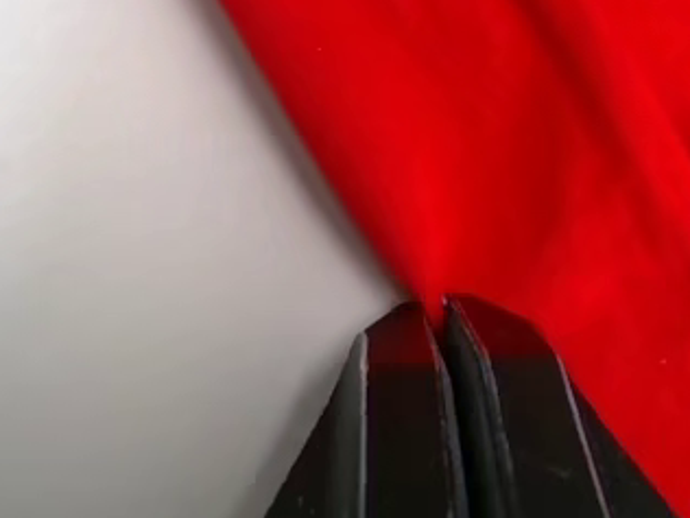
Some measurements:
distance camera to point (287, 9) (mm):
105
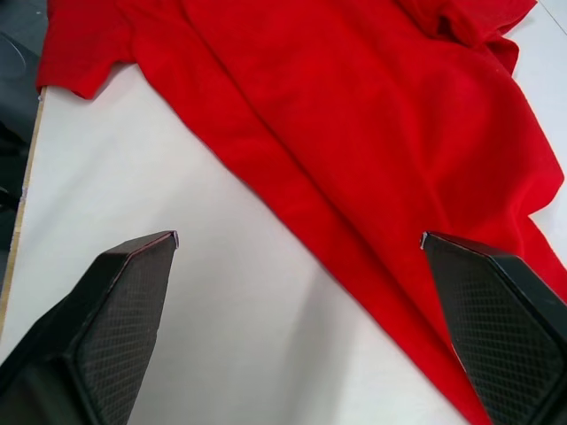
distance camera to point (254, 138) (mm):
185
